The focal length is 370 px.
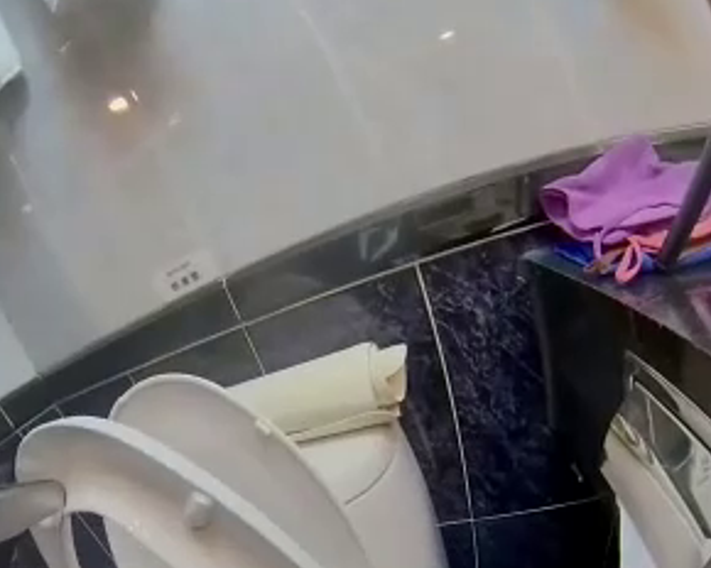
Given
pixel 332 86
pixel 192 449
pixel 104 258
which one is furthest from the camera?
pixel 104 258

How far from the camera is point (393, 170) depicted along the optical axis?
448mm

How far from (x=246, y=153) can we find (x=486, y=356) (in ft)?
1.241

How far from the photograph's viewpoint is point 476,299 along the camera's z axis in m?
0.470

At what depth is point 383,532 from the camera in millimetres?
337

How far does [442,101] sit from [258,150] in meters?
0.208

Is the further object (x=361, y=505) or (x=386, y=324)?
(x=386, y=324)

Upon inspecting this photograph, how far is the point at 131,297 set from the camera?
0.491 metres

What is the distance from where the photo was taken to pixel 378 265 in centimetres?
46.8

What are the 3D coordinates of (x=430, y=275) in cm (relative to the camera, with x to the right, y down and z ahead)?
(8.7, -1.1, 46.8)

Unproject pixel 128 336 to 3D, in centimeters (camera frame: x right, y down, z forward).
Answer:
(-34.4, 6.4, 50.2)

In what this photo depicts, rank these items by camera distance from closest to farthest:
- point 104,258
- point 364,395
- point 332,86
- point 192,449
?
point 192,449
point 364,395
point 332,86
point 104,258

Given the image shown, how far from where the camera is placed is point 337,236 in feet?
1.516

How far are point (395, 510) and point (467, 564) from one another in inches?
13.03

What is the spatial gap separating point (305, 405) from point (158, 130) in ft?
1.284

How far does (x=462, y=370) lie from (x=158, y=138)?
1.587ft

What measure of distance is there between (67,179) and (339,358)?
1.533 ft

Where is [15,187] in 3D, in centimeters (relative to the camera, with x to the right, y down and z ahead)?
(-51.2, -20.6, 46.1)

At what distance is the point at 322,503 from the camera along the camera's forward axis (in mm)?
284

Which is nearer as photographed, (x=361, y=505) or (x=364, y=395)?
(x=361, y=505)

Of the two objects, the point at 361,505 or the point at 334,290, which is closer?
the point at 361,505

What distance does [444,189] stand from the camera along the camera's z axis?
17.67 inches

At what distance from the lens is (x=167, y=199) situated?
46.3cm
